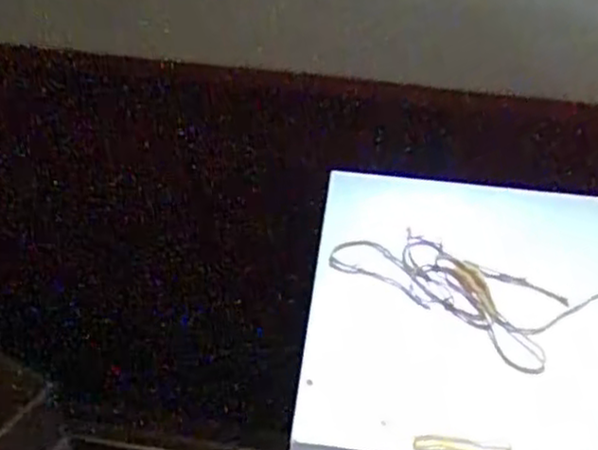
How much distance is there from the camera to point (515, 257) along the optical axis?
2.272ft

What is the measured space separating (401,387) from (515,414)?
69 mm

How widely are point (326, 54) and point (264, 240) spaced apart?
0.40 metres

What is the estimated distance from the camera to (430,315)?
509 millimetres

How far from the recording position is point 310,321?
50.4cm

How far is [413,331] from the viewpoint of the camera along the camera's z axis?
1.620 feet

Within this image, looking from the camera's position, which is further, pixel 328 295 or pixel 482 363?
pixel 328 295

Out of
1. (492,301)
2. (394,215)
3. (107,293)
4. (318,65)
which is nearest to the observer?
(107,293)

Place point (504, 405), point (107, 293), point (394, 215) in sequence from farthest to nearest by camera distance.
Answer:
point (394, 215) > point (504, 405) > point (107, 293)

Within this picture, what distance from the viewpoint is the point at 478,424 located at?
0.42 meters

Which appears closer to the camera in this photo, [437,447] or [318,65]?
[437,447]

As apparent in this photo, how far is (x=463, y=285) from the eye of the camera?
21.06 inches

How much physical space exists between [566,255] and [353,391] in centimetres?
32.8

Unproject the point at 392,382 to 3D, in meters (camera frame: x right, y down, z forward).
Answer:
(0.057, 0.096, 0.451)

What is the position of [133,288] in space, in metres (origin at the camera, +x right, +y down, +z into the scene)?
(-0.091, 0.035, 0.405)

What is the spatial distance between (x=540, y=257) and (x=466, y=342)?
0.24 m

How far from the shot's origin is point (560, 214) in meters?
0.66

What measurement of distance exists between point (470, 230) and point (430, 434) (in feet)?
0.96

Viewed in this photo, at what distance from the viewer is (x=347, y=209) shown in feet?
2.20

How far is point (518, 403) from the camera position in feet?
1.48

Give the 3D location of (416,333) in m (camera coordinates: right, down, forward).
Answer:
(0.078, 0.072, 0.492)

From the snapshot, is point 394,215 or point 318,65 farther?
point 318,65

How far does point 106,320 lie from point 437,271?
0.25m
